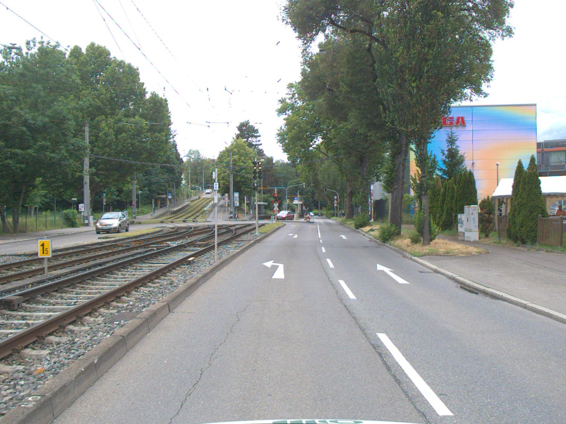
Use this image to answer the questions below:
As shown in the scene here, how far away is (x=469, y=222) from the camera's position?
27.0 metres

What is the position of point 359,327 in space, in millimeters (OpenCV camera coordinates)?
(1045, 1507, 7823)

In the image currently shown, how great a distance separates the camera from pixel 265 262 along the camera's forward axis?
710 inches

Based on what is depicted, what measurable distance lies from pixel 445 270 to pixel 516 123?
54427 millimetres

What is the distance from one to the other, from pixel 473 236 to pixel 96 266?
700 inches

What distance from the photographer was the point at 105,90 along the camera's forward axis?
75.6m

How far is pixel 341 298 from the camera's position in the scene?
10671mm

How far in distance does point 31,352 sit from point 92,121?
7007 cm

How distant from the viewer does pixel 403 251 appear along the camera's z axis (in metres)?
23.0

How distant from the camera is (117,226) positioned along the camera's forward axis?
43.8 metres

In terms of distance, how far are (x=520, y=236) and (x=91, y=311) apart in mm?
17941

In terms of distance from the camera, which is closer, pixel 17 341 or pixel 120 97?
pixel 17 341

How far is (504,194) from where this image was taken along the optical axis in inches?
1201

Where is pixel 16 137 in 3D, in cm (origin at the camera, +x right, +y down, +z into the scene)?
(-1844, -490, 3959)

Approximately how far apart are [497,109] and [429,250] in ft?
161

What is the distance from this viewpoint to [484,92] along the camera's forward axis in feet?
95.9

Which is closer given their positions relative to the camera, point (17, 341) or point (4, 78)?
point (17, 341)

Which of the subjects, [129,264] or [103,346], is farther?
[129,264]

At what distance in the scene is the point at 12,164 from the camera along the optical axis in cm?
3923

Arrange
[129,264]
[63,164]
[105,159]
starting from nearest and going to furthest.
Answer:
1. [129,264]
2. [63,164]
3. [105,159]

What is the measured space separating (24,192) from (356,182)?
28938 mm

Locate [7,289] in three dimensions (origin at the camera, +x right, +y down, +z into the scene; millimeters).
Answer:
(-5250, 1419, 10940)

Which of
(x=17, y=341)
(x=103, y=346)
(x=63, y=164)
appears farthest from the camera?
(x=63, y=164)
